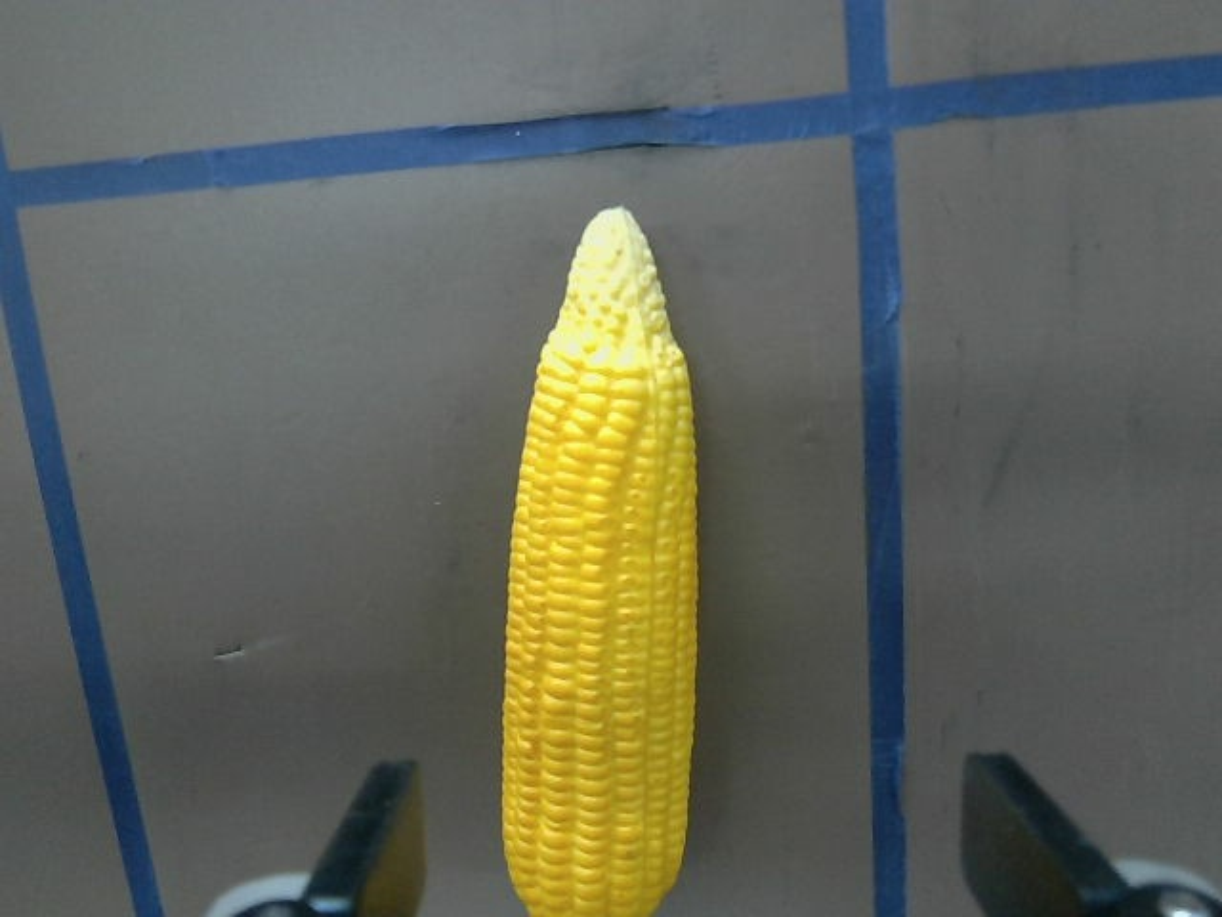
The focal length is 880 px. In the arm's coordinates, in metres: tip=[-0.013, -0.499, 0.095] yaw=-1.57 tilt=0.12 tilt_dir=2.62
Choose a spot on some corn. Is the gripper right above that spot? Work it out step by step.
Corn: pixel (600, 631)
Where the gripper would land: (680, 647)
Error right in the picture ≈ -0.019 m
Error up in the picture ≈ 0.007 m
Picture right, in the arm's axes = (cos(yaw), sin(yaw)) = (cos(-1.57), sin(-1.57)) = (0.001, -1.000)
Picture up, in the arm's axes = (-sin(yaw), cos(yaw)) = (1.000, 0.001)
Move = error right × picture right + error up × picture up = -0.019 × (0.001, -1.000) + 0.007 × (1.000, 0.001) = (0.007, 0.019) m
New position = tip + move = (-0.013, -0.499) + (0.007, 0.019) = (-0.006, -0.480) m
Distance to move = √(0.007² + 0.019²) = 0.02025 m
Lined up (within 0.02 m)? 0.02025 ≥ 0.02, so no
